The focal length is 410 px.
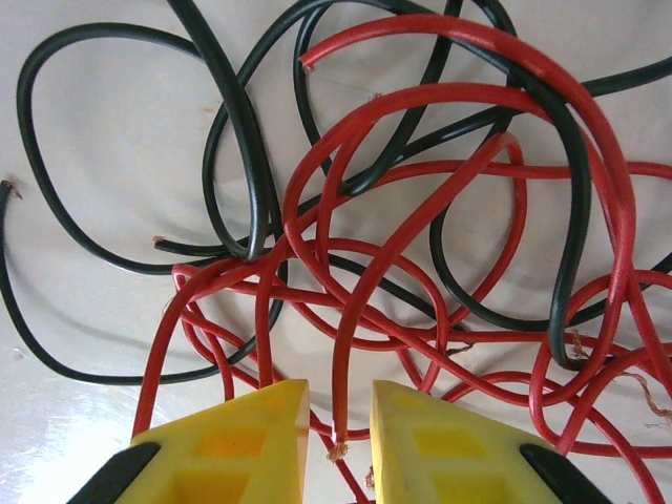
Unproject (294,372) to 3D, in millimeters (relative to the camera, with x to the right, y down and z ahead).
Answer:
(-14, 42, 145)

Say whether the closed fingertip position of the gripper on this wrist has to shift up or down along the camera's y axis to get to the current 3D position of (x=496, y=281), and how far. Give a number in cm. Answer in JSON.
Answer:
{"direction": "up", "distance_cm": 2.5}

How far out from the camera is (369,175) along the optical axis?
0.338ft

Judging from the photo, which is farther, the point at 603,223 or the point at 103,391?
the point at 103,391

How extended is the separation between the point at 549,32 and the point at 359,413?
0.127 m

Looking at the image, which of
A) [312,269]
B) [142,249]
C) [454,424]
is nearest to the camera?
[454,424]

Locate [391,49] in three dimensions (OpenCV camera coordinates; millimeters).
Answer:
(15, -52, 105)

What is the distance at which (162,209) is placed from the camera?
0.131 metres

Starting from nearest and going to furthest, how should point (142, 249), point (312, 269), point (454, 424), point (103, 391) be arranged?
point (454, 424) < point (312, 269) < point (142, 249) < point (103, 391)

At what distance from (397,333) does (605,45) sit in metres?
0.089

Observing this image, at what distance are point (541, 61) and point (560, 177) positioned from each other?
0.041 meters

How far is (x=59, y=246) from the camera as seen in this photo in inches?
5.61

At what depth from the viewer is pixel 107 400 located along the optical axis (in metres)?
0.165

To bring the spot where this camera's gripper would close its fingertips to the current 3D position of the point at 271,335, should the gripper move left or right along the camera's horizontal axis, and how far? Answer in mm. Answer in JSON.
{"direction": "left", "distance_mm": 23}

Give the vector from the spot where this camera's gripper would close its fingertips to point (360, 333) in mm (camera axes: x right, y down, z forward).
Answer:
(7, -7, 40)

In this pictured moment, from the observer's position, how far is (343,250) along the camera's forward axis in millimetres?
118

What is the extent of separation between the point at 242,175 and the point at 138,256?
0.048 meters

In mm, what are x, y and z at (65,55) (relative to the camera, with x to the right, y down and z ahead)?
(-78, -57, 119)

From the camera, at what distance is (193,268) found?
0.389 feet

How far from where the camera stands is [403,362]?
0.133 metres

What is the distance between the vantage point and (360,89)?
10.9 cm

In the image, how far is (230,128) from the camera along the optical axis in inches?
4.66

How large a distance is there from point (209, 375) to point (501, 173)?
0.376ft

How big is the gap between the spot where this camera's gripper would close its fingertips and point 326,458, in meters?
0.076

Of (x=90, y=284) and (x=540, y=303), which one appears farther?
(x=90, y=284)

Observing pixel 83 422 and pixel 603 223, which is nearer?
pixel 603 223

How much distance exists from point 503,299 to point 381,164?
5.7 cm
